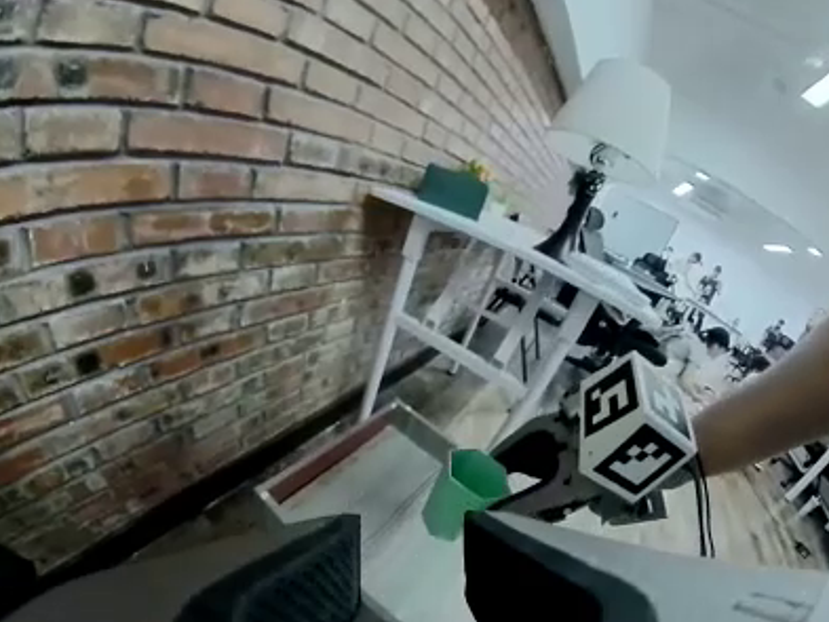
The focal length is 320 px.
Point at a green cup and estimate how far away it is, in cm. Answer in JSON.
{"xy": [463, 494], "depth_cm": 28.1}
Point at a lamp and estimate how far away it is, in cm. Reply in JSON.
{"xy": [608, 131], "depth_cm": 37.8}
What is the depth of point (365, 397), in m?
0.862
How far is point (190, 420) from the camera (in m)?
0.546
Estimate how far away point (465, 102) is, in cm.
73.1
